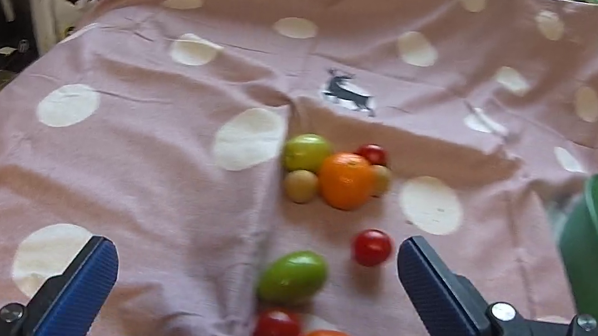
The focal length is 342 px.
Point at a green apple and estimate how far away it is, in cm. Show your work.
Position in the image: (306, 151)
Opposite edges: (282, 153), (331, 153)
Size in pixels = 331 - 282 = 49 px
Actual size ~ 4.2 cm
Distance = focal length * actual size / size in pixels = 342 * 4.2 / 49 = 29.3 cm
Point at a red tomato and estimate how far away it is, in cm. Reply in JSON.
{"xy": [372, 247], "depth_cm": 22.1}
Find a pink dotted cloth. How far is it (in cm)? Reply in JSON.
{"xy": [150, 170], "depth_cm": 26.9}
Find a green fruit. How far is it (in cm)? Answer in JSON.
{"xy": [292, 276], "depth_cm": 19.2}
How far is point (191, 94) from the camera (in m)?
0.339
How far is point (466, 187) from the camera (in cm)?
30.4
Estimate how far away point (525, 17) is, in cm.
48.9
